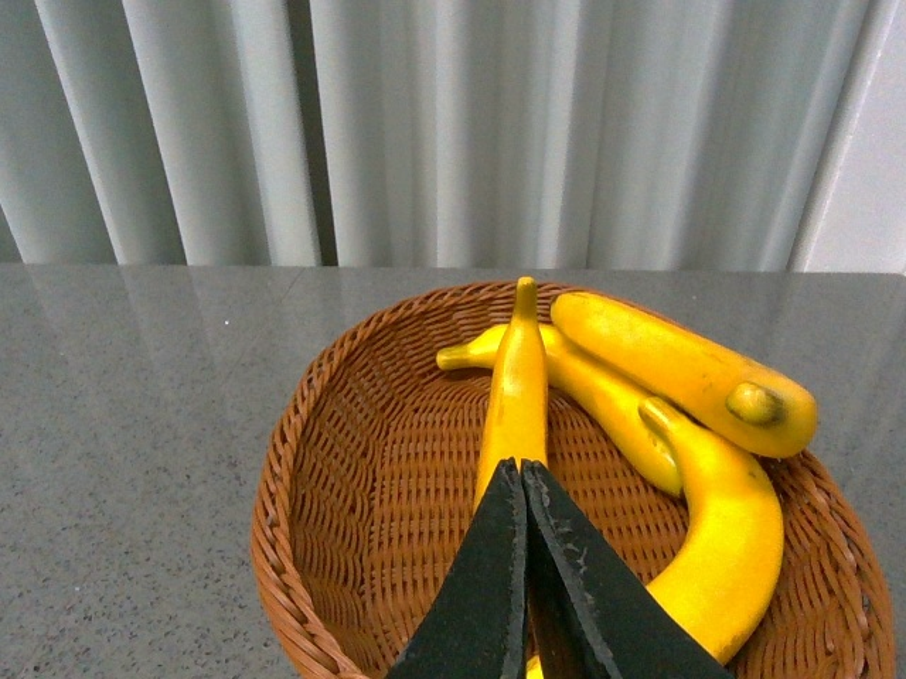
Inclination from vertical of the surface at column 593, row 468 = 89 degrees
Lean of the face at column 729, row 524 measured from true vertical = 77 degrees
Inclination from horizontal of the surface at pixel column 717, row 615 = 17 degrees
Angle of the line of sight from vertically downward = 60 degrees
